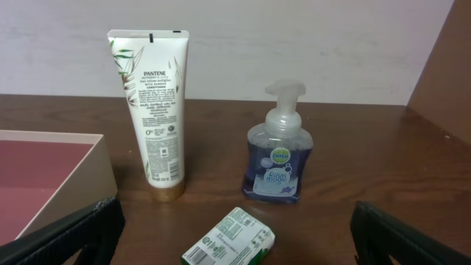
Sorting the bottle at (x=280, y=142) and the white Pantene tube by pixel x in descending order, which comes first, the white Pantene tube or the bottle at (x=280, y=142)? Answer: the bottle
If the white Pantene tube and the bottle at (x=280, y=142) swapped places, on which side of the white Pantene tube would the bottle at (x=280, y=142) then be in the image, left or right? Answer: left
